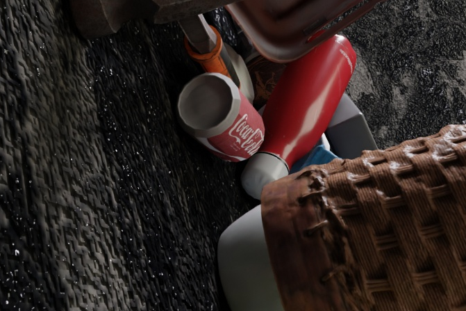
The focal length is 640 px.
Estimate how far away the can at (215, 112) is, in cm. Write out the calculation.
Opposite edges: (188, 81), (251, 156)
Physical size across the view ≈ 8.1 cm
Size in the image = √((251 − 188)² + (156 − 81)²) = 98 px
Depth = focal length × physical size / size in the image = 640 × 8.1 / 98 = 52.9 cm
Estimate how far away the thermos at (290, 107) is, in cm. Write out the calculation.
Opposite edges: (339, 34), (253, 198)
Physical size across the view ≈ 20.5 cm
Size in the image = √((339 − 253)² + (198 − 34)²) = 185 px
Depth = focal length × physical size / size in the image = 640 × 20.5 / 185 = 70.9 cm
